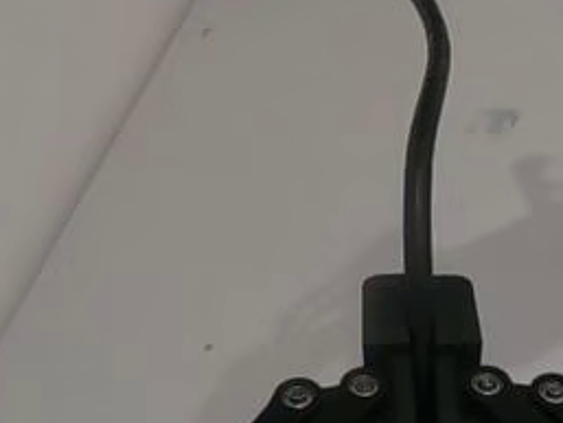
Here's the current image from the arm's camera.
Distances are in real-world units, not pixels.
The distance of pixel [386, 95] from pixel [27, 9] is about 27.8 cm.
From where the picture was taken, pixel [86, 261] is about 58.7 cm away.
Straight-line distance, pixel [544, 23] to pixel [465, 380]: 39.5 cm.
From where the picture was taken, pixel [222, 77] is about 66.0 cm away.
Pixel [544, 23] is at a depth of 50.1 cm.
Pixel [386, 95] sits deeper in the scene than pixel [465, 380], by 38.6 cm.
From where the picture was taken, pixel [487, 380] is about 15.4 cm away.
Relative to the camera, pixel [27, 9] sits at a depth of 64.8 cm.
